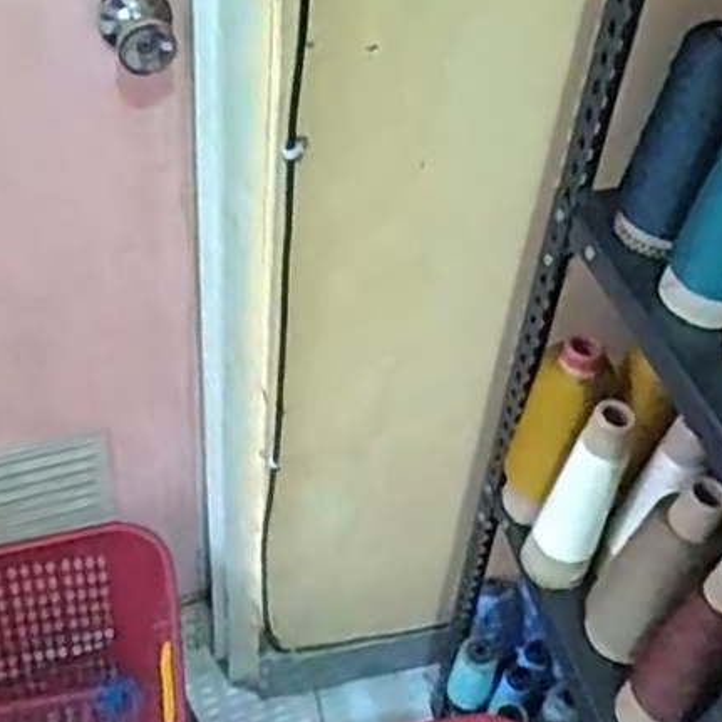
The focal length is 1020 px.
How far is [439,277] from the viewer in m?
0.98

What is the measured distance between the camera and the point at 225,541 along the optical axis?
3.984 ft

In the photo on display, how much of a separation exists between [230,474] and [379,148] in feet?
1.44

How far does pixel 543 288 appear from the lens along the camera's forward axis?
3.005ft

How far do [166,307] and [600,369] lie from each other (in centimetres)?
51.1

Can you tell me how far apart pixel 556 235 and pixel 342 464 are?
0.40m

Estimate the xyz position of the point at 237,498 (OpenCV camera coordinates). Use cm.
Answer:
(-13.9, 15.3, 114.6)

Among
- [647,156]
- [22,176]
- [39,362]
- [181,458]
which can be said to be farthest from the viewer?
[181,458]

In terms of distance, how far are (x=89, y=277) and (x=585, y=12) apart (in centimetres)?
60.0

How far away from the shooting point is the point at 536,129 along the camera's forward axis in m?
0.86

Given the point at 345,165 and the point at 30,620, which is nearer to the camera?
the point at 345,165

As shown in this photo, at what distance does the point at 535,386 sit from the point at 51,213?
1.691ft

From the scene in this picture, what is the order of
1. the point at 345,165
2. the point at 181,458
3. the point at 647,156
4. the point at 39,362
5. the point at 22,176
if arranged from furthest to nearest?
the point at 181,458 → the point at 39,362 → the point at 22,176 → the point at 345,165 → the point at 647,156

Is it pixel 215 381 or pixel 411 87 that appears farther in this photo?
pixel 215 381

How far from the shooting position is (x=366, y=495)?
1151mm

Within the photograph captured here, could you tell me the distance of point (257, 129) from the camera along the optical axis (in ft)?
2.72

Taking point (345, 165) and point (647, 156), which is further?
point (345, 165)

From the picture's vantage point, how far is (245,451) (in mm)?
1081

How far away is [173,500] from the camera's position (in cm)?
133.4

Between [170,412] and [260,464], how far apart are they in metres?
0.23

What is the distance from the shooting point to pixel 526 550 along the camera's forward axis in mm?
1020

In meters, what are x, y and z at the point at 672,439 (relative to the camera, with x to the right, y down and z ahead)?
(0.272, 0.068, 0.901)

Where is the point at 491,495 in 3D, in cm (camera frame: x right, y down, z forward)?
(14.0, 14.3, 110.7)
